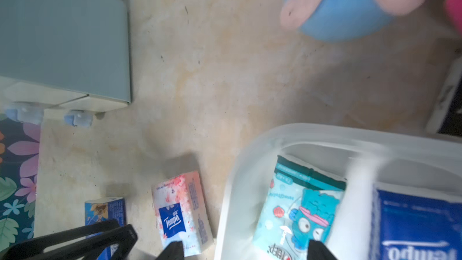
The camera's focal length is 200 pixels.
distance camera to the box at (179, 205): 191 millimetres
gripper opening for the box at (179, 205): 53 millimetres
